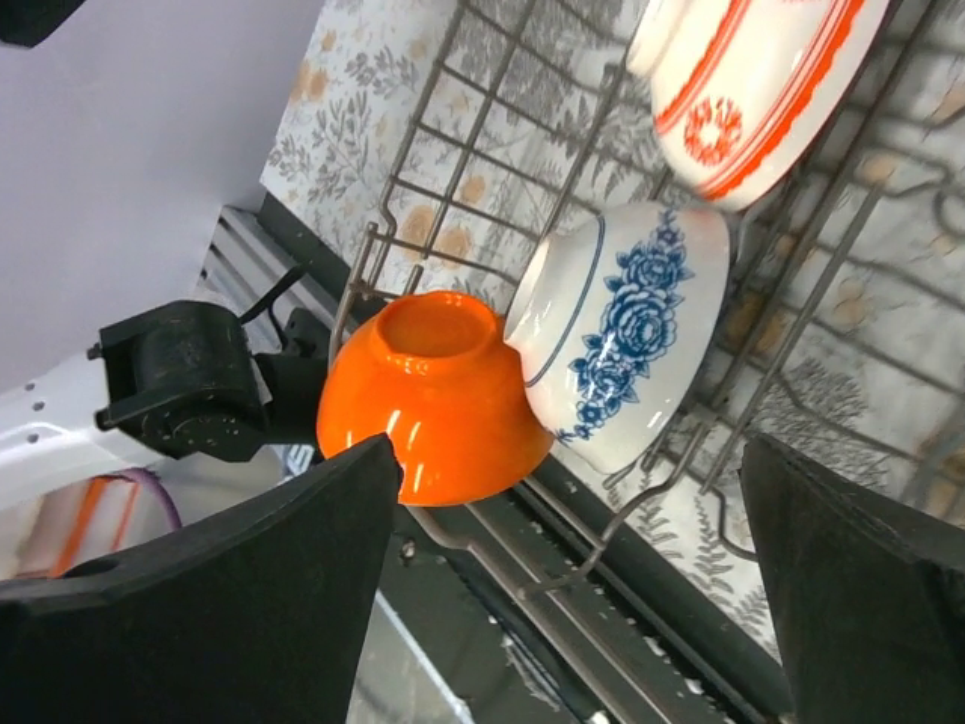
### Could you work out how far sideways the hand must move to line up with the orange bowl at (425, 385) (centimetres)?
6.0 left

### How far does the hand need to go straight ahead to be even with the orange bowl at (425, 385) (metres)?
0.088

